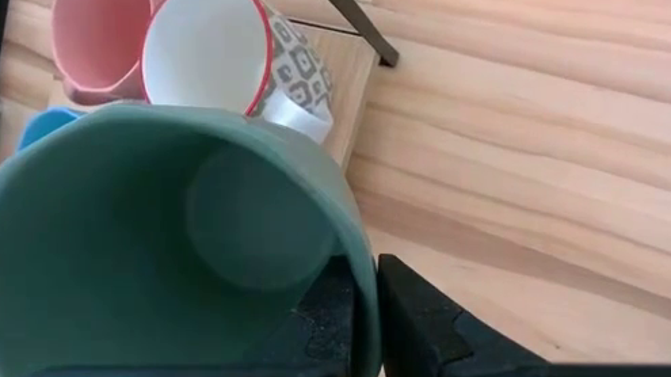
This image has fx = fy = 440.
**Question:** Looking at this photo, what's the depth of point column 137, row 357? No need to be exact.
**Answer:** 13 cm.

**Question:** For this image, determine the depth of point column 220, row 171. No need to be exact.
**Answer:** 16 cm.

**Question:** Assess if point column 399, row 145 is at a larger distance from the camera than point column 405, row 364. Return a boolean.
**Answer:** True

**Question:** What's the camera depth reading for point column 115, row 153? No need to be exact.
**Answer:** 12 cm.

